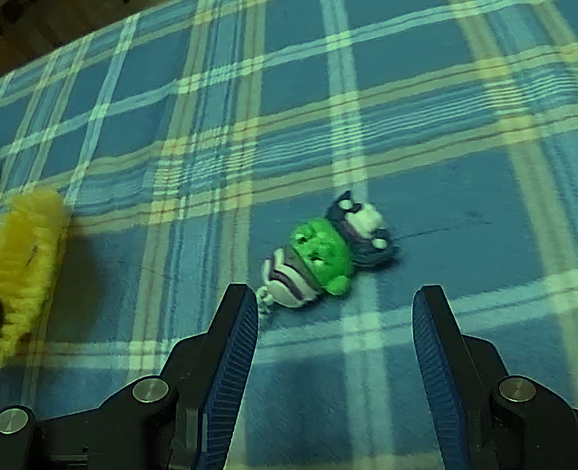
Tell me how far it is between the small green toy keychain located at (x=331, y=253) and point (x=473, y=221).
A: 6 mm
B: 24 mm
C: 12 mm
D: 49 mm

D

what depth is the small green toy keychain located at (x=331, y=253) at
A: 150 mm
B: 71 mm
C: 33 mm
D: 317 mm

A

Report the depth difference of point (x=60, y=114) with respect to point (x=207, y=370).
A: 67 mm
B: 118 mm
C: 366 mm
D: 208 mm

D

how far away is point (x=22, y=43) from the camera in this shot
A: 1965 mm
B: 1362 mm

B

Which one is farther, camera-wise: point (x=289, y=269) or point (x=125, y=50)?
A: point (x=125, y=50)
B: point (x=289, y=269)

A

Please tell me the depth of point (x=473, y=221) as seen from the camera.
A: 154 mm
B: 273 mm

A

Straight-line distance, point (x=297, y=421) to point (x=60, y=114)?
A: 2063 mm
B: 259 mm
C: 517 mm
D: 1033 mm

B

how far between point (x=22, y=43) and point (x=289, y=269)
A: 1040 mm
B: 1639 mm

B

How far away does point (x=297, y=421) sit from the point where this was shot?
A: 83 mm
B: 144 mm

B

